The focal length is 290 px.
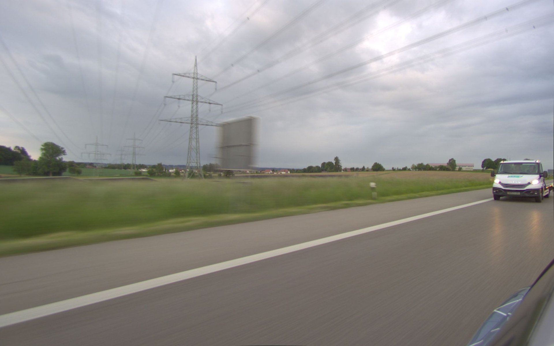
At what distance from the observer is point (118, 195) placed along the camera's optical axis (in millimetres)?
10299

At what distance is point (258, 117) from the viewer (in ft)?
35.6

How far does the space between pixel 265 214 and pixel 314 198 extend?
5215 mm

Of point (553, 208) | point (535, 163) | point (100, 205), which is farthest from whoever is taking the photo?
point (535, 163)

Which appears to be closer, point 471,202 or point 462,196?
point 471,202

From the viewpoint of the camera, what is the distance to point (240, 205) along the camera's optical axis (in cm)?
1128

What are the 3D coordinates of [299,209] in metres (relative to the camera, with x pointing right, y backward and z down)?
(0.97, -10.70, 1.44)

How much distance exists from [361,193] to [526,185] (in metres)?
8.06

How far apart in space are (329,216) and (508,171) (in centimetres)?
1293

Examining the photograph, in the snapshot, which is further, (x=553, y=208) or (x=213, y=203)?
(x=553, y=208)

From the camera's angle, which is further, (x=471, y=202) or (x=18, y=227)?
(x=471, y=202)

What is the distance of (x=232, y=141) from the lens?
12.3m

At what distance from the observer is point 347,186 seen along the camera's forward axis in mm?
16992

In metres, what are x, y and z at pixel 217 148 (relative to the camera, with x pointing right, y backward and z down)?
(-2.45, -12.48, -0.87)

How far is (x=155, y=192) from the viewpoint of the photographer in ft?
35.5

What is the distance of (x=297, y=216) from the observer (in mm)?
9824

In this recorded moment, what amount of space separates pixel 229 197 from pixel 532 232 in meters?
8.73

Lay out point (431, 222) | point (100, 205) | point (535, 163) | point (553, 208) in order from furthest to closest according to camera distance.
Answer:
point (535, 163) > point (553, 208) > point (100, 205) > point (431, 222)

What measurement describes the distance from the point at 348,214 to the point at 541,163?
12.7m

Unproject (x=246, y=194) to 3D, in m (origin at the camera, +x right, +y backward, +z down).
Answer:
(-1.10, -11.88, 0.98)

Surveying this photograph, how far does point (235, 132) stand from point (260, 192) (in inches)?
121

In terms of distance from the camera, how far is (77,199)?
880 cm

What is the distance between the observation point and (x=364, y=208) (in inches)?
462
